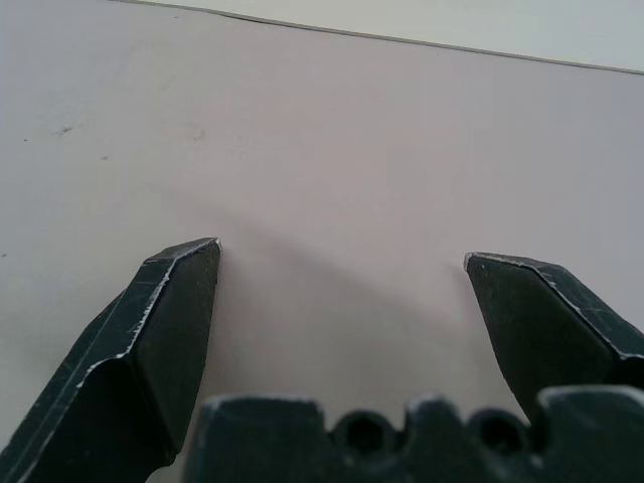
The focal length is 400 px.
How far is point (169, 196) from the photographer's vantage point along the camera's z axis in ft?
0.381

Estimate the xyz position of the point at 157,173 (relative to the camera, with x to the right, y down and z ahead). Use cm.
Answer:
(-4.9, -2.0, 12.1)

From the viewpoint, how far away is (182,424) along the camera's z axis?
0.070m

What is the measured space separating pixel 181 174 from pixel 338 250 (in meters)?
0.054

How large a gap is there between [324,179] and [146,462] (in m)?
0.087

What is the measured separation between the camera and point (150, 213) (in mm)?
112

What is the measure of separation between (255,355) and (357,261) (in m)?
0.037

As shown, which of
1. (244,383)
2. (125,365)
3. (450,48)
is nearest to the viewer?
(125,365)

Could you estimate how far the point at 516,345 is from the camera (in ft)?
0.262

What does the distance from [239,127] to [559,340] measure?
0.111 m

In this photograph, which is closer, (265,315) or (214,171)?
(265,315)

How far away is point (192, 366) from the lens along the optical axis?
0.076 metres

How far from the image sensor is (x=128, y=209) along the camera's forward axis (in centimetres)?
11.3

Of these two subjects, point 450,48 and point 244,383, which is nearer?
point 244,383

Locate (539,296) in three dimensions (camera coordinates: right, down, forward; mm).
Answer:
(40, 10, 72)

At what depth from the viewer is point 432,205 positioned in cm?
12.2

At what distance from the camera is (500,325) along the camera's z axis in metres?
0.086
